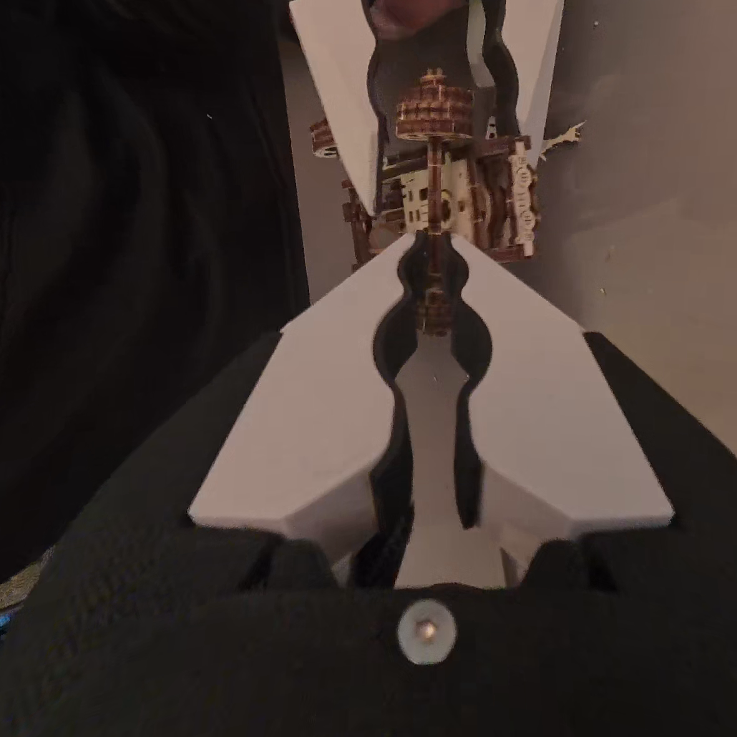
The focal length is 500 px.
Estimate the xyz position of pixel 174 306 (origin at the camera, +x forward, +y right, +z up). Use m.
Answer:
(0.351, -0.126, 0.046)

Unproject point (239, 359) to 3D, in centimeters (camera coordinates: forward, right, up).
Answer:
(9.3, -2.2, 0.3)

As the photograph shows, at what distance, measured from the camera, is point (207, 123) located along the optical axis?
15.48 inches

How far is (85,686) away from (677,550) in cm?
6.3

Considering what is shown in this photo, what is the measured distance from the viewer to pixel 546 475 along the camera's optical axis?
7.0cm

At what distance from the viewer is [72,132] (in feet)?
1.03

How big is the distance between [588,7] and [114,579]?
228 millimetres

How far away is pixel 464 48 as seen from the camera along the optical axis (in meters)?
0.22

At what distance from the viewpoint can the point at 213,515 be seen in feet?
0.23

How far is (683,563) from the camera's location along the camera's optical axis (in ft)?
0.20

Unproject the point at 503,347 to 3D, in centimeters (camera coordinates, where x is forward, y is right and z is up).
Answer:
(8.9, 2.5, 0.4)

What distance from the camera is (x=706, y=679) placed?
0.158 ft

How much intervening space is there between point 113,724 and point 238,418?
0.04m

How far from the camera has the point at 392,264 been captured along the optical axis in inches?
4.43

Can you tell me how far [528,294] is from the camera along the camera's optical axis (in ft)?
0.33

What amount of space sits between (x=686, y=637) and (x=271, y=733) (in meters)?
0.04
